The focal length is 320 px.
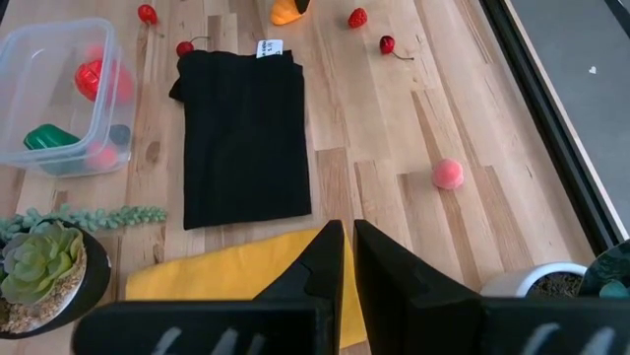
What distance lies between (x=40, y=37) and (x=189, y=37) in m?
0.169

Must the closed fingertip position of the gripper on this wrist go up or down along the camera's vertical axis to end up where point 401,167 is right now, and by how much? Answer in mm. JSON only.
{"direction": "up", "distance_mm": 32}

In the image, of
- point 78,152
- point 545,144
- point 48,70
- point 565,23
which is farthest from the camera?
point 565,23

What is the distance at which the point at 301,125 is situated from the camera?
0.393m

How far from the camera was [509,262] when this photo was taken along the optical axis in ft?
1.089

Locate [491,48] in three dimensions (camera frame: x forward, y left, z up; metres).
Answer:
(0.436, -0.235, 0.178)

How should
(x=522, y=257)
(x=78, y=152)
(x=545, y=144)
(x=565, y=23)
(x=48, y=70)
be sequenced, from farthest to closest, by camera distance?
(x=565, y=23) → (x=48, y=70) → (x=545, y=144) → (x=522, y=257) → (x=78, y=152)

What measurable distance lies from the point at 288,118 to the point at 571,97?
5.109 ft

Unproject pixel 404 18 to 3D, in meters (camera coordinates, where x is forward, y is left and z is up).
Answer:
(0.463, -0.121, 0.233)

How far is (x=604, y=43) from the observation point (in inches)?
59.43

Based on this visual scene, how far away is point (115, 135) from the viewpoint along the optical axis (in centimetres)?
35.2

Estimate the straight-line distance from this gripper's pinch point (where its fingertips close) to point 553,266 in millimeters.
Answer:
238

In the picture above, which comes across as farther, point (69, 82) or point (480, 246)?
point (69, 82)

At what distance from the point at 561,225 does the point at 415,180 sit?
161 millimetres

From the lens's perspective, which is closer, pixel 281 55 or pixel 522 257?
pixel 522 257

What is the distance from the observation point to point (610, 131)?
133.3 cm

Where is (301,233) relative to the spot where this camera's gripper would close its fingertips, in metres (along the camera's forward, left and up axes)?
(0.229, 0.031, -0.039)

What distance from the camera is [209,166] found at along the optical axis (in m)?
0.368

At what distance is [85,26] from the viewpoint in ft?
1.176

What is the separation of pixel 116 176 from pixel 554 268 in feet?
1.499

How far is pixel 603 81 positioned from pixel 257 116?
1744mm

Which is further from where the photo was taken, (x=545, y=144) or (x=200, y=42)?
(x=200, y=42)

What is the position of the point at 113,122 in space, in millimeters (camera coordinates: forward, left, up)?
(345, 226, 61)

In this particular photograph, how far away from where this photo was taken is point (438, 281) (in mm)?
64

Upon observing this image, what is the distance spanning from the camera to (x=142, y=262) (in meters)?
0.340

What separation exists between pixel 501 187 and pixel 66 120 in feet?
1.779

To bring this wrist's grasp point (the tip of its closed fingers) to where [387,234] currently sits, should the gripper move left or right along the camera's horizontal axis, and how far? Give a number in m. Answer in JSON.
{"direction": "right", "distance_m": 0.062}
